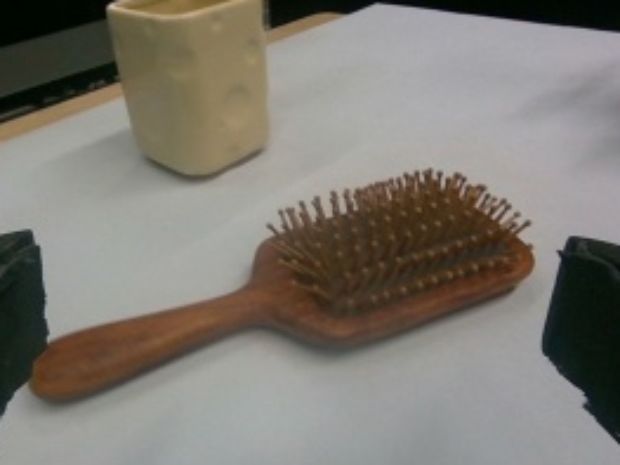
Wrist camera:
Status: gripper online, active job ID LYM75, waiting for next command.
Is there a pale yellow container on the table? Yes, a pale yellow container stands on the table.
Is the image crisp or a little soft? A little soft and grainy
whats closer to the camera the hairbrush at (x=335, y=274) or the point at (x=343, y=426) the point at (x=343, y=426)
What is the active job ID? LYM75
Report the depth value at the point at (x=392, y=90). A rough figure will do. around 19 inches
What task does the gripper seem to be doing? Probably reaching to pick up a hairbrush
